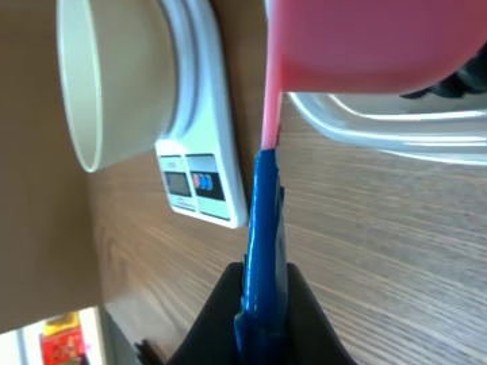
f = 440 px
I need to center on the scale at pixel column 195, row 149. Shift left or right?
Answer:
Left.
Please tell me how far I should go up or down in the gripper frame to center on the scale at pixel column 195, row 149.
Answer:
10.2 centimeters down.
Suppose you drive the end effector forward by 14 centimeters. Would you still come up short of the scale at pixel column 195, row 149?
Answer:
Yep.
